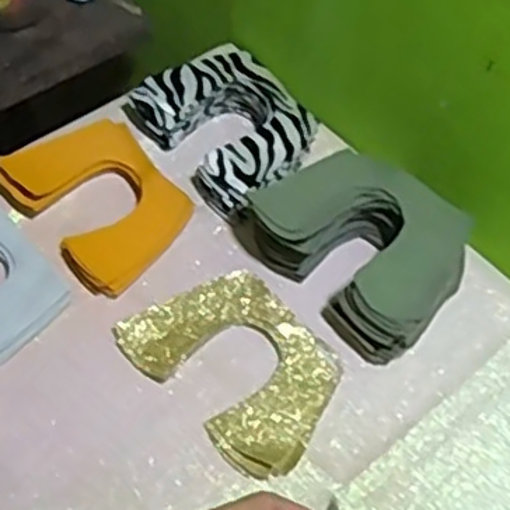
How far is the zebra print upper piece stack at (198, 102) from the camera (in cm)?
80.7
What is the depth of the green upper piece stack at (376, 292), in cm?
72.2
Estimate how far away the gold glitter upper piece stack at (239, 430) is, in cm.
68.2
